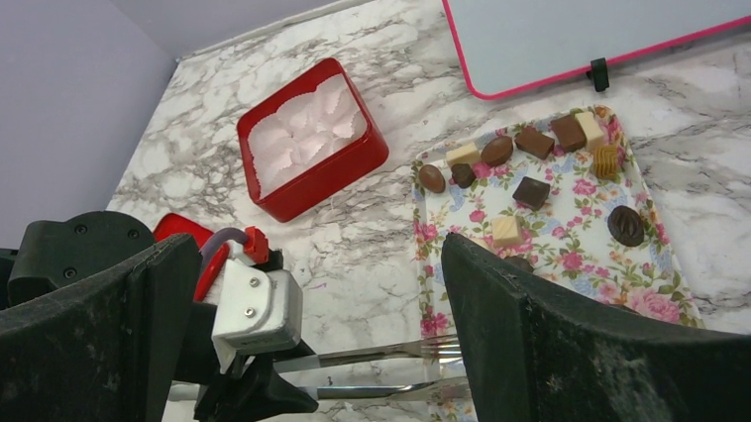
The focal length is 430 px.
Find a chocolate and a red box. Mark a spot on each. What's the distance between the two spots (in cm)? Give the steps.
Chocolate: pixel (623, 220), depth ≈ 36.7 cm
Red box: pixel (364, 154), depth ≈ 53.2 cm
Offset across the image ≈ 22.4 cm
Depth offset = 53.2 − 36.7 = 16.5 cm
Straight-line distance = √(offset across the image² + depth offset²) = √(22.4² + 16.5²) = 27.8 cm
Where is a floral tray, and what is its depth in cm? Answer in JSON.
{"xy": [618, 274], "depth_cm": 36.1}
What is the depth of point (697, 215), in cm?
35.7
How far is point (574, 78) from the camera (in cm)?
47.6
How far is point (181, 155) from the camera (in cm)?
80.7
